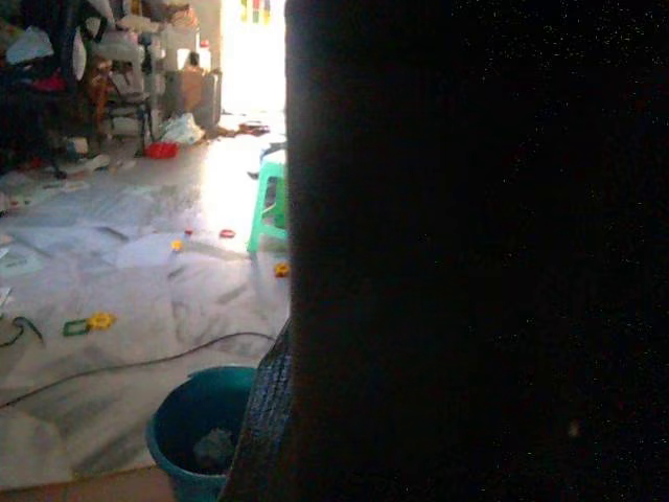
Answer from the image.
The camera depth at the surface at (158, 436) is 77.4 centimetres.
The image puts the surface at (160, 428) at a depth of 79.0 centimetres.
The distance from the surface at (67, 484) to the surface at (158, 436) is 31.2 centimetres.
